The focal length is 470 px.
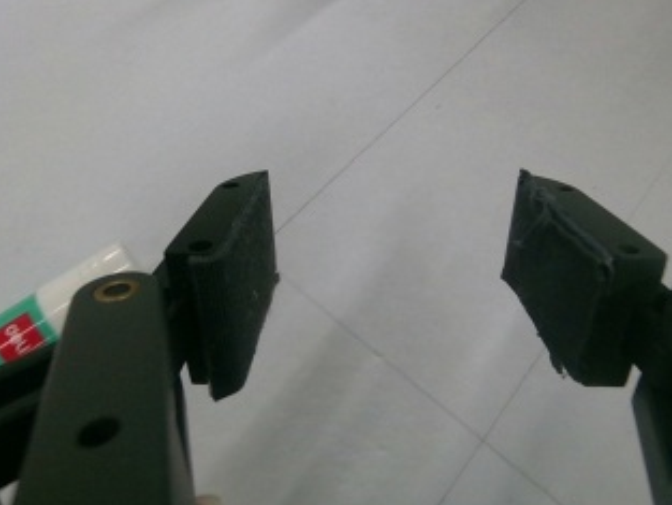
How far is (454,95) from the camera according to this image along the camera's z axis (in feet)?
0.62

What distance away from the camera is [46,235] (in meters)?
0.17

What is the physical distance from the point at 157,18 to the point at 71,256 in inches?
4.87

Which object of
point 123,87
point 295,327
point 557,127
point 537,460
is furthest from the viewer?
point 123,87

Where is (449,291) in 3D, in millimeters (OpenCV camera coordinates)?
(37, 13, 149)

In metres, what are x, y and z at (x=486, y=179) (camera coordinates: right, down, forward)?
(0.055, -0.027, 0.168)

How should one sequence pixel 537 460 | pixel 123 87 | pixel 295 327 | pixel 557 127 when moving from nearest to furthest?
pixel 537 460 < pixel 295 327 < pixel 557 127 < pixel 123 87

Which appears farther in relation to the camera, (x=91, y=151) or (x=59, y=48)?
(x=59, y=48)

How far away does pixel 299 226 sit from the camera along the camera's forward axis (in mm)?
163

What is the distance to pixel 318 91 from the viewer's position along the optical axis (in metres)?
0.19

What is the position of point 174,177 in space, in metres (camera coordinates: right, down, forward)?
(-0.059, -0.028, 0.176)

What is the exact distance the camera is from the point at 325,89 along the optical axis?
0.633 feet

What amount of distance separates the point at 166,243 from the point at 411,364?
0.301ft

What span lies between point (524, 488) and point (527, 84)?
0.498 feet

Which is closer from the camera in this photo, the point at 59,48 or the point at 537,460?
the point at 537,460

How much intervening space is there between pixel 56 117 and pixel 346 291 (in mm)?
140

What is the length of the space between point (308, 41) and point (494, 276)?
0.435 ft

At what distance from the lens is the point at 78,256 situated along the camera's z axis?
0.16 m

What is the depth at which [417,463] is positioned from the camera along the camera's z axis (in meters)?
0.13

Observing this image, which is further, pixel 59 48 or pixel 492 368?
pixel 59 48

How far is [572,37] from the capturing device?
201 millimetres

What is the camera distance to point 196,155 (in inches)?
7.10

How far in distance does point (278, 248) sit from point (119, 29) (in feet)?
0.46
